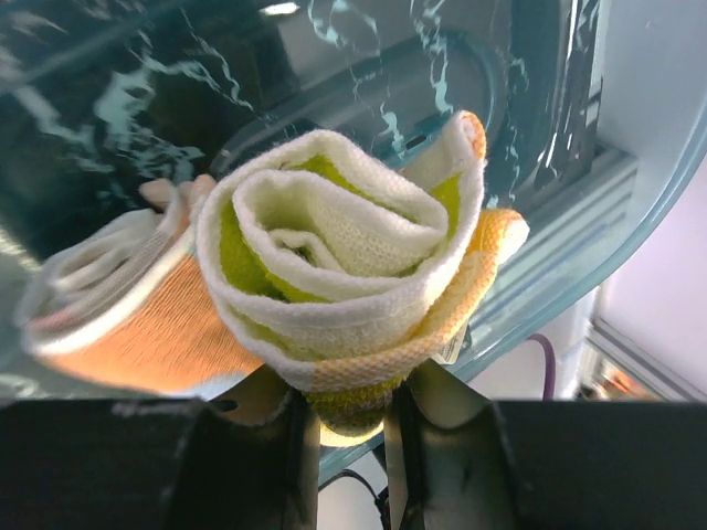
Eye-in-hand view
The distance between the lens and pixel (412, 229) is 8.1 centimeters.
The distance between the lens and pixel (392, 248) is 8.1 centimeters.
The distance between the lens and pixel (38, 224) is 16.6 centimeters.
The distance between the lens and pixel (25, 34) is 13.4 centimeters.
The distance between the lens and pixel (244, 222) is 8.2 centimeters.
The distance between the lens and pixel (325, 109) is 20.1 centimeters.
From where the picture was taken, pixel (601, 137) is about 39.6 centimeters away.
The real-world distance between pixel (601, 137) and pixel (38, 224) is approximately 43.1 centimeters.
